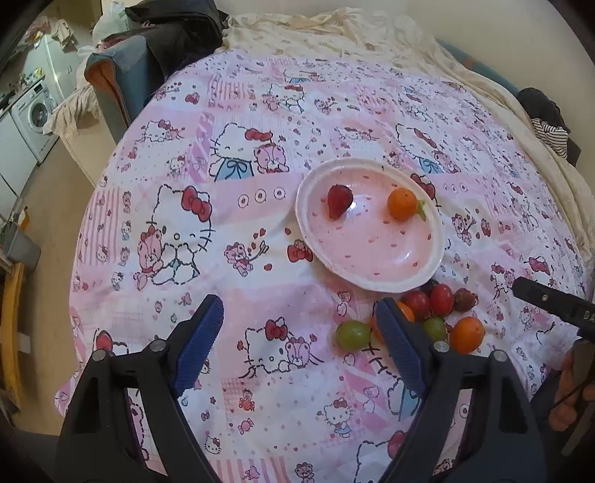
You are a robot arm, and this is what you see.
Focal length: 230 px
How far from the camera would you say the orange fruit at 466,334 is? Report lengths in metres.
0.183 m.
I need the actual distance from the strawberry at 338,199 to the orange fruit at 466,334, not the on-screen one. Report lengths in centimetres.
22.0 cm.
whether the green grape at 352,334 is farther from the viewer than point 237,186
No.
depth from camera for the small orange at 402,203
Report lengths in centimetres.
27.4 cm.
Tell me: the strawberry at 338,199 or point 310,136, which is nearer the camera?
The strawberry at 338,199.
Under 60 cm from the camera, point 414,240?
Yes.
